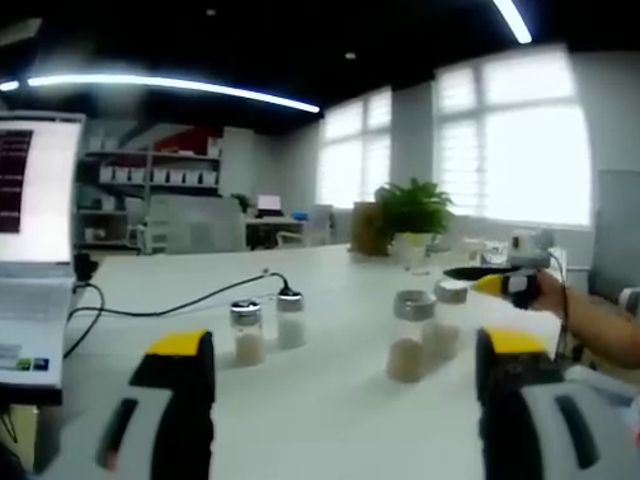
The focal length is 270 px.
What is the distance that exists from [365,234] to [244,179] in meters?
4.38

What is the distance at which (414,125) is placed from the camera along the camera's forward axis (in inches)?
111.13

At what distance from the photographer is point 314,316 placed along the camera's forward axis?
0.55 m

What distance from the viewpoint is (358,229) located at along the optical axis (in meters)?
1.29

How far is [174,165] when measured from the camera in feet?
14.39

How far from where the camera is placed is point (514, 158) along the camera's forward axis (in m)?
1.89

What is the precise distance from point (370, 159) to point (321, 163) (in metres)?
1.14

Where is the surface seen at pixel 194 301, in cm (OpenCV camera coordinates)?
(-27.4, 13.8, 52.3)

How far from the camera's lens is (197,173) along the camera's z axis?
458.3cm

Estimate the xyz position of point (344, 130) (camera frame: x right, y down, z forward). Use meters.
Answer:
(0.375, -1.746, 3.958)

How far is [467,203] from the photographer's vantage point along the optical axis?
236.9 cm

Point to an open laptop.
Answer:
(8, 194)

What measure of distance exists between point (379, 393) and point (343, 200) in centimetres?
385.2

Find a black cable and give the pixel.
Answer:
(160, 314)

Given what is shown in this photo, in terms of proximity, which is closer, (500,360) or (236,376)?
(500,360)

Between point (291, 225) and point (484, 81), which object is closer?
point (484, 81)

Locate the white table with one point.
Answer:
(314,448)

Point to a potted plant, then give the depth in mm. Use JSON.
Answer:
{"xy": [409, 213], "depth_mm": 1063}

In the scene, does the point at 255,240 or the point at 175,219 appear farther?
the point at 255,240

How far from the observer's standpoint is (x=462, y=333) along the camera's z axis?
441mm

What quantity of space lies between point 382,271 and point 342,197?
321.3 cm
